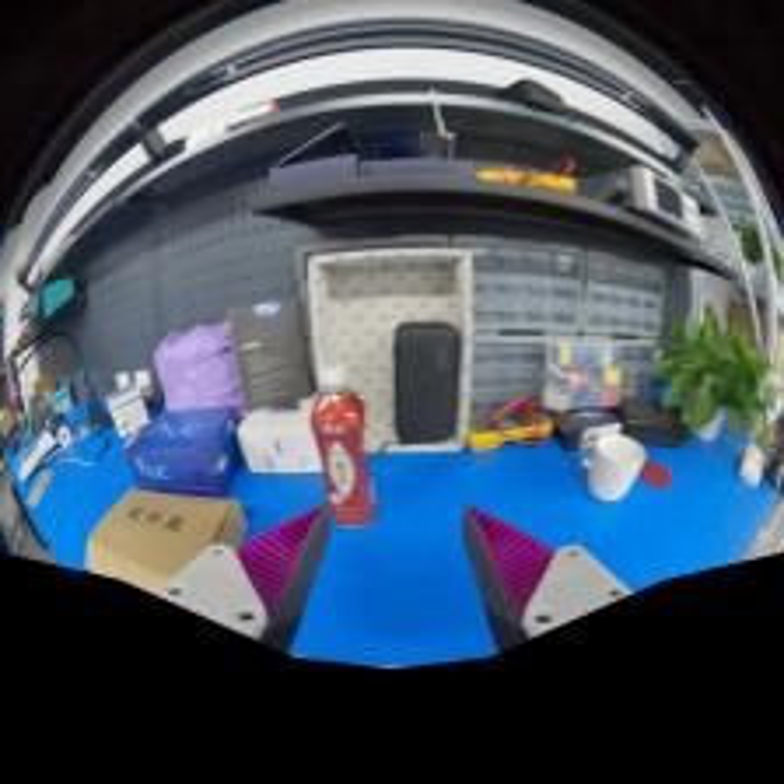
Using clock directions with 12 straight ahead, is the blue box @ (187, 453) nearer 9 o'clock or 3 o'clock for someone in front of the camera facing it?
Answer:
3 o'clock
The cardboard box @ (162, 533) lands on which side, right or left, if the image is flipped side-to-side?
Answer:
right
Would you be wrong to say the purple bag @ (197, 369) is in neither the centre nor the right of the picture?
Answer:
no
